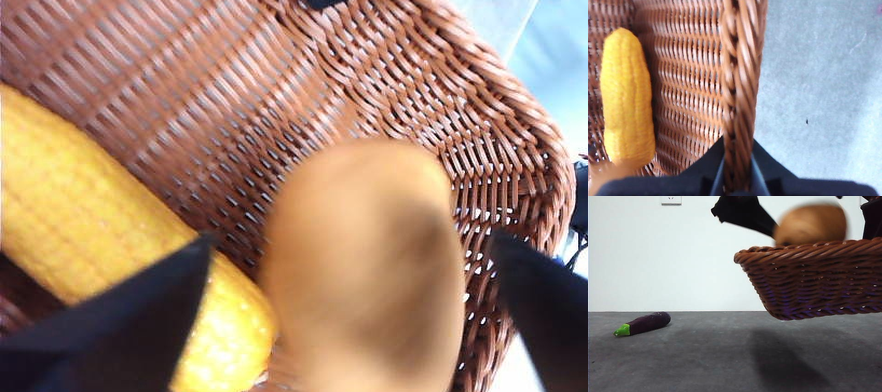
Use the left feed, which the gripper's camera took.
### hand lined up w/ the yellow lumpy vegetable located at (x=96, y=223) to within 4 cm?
nope

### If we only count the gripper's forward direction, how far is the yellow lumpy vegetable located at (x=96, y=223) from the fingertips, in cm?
Approx. 3.8 cm.

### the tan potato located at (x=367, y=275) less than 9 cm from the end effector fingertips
yep

